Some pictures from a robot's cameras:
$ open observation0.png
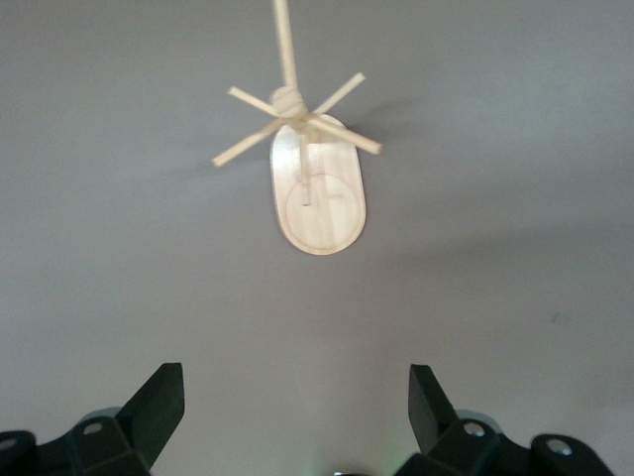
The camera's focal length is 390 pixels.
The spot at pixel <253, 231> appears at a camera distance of 24.7 in.
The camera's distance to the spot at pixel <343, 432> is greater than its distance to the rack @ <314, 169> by 3.5 in.
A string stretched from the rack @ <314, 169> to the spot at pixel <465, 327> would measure 14.3 in.
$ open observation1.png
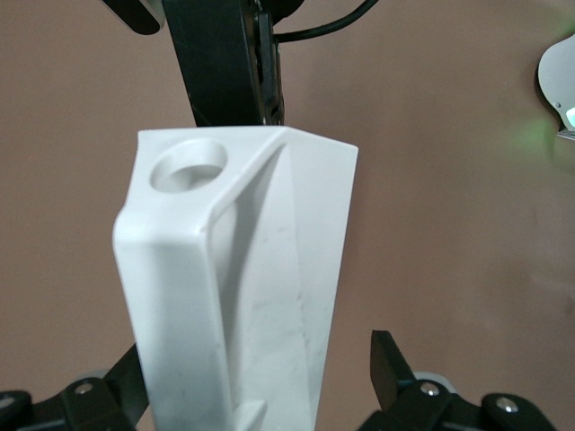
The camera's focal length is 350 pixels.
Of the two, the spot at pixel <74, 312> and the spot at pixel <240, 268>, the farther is the spot at pixel <74, 312>.
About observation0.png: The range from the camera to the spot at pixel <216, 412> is 27.0 in.
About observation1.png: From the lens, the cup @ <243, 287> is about 4.8 in away.
